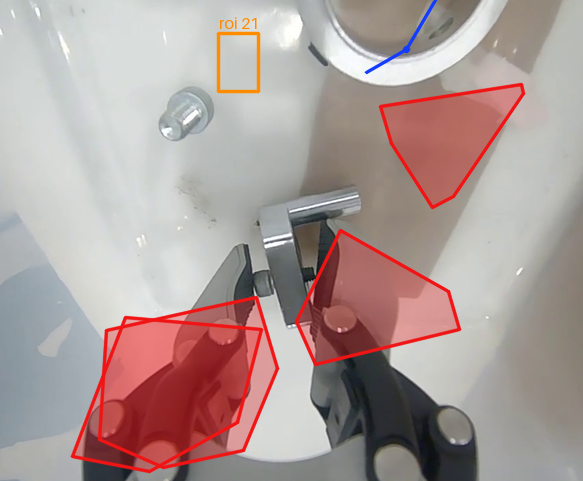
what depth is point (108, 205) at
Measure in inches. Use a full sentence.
From the lens, point (108, 205) is about 4.7 inches away.
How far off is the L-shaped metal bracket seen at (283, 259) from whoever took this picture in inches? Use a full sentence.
The L-shaped metal bracket seen at (283, 259) sits 4.3 inches from the camera.
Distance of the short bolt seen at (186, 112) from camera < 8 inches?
yes
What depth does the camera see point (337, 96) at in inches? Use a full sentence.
Point (337, 96) has a depth from the camera of 3.9 inches.
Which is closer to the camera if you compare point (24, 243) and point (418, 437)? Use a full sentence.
Comparing how far point (24, 243) and point (418, 437) are from the camera, the nearer is point (418, 437).
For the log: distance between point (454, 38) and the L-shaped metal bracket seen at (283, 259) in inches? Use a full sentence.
As the crow flies, point (454, 38) to the L-shaped metal bracket seen at (283, 259) is 2.9 inches.
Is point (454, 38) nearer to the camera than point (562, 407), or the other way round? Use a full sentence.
For point (562, 407) versus point (454, 38), closer to the camera is point (454, 38).
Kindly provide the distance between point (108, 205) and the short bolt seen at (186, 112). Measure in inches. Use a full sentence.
The segment joining point (108, 205) and the short bolt seen at (186, 112) has a length of 2.1 inches.
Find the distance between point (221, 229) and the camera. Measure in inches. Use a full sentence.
The image puts point (221, 229) at a depth of 5.1 inches.
